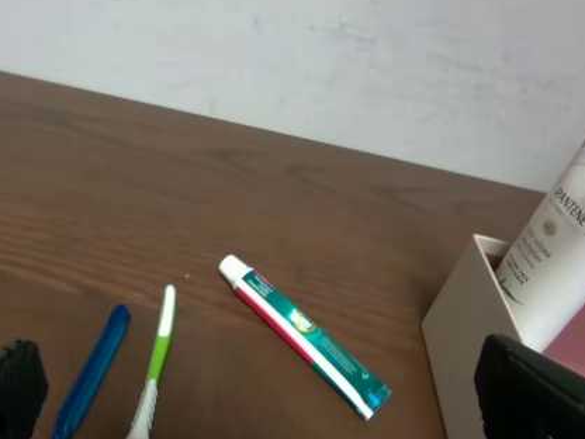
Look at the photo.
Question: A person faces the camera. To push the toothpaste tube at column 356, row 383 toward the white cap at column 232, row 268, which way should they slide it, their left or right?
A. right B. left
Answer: A. right

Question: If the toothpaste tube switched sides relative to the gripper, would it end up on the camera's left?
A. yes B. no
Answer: A. yes

